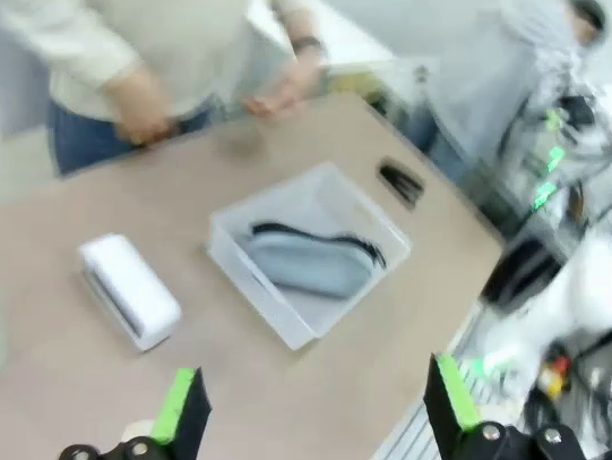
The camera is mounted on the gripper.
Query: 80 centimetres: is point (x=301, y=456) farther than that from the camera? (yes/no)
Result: no
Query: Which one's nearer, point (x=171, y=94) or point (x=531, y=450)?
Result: point (x=531, y=450)
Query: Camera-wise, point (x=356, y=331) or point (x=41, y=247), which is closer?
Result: point (x=41, y=247)
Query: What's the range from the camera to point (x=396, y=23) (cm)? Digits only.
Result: 324.2
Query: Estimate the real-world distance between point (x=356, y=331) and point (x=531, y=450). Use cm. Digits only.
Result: 56.1
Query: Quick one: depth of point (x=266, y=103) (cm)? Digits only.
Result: 70.5
